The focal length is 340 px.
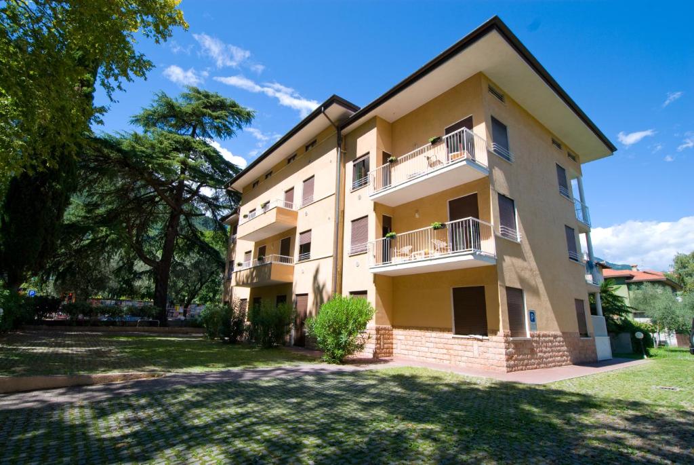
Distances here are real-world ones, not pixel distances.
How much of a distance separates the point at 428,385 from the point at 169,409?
510 centimetres

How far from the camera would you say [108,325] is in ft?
71.9

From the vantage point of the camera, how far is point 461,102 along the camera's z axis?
12.5 metres

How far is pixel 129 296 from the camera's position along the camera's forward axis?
26859 millimetres

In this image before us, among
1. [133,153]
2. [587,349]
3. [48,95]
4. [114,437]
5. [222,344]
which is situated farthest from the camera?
[133,153]

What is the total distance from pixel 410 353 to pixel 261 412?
8162mm

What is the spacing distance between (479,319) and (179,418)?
8731mm

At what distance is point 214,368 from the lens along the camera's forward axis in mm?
8906

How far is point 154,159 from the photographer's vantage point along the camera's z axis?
67.9ft

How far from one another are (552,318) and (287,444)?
11.7 m

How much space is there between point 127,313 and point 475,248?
23.5 metres

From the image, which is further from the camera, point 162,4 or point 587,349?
point 587,349

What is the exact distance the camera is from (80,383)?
6.72 meters

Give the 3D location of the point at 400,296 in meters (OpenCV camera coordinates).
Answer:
(2.05, 2.48, 13.06)

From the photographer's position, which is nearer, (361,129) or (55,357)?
(55,357)

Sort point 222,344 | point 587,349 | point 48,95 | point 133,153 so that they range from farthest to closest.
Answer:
point 133,153 > point 222,344 > point 587,349 > point 48,95

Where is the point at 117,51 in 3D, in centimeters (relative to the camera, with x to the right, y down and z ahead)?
(-663, -523, 980)

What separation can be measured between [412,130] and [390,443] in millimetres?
12533

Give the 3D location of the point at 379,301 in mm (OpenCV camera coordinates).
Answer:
(1246, 2620, 12859)

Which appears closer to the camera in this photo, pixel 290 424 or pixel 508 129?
pixel 290 424

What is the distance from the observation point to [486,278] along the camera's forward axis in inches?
417

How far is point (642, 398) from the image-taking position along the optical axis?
6.71 m

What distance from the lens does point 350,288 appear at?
1398 cm
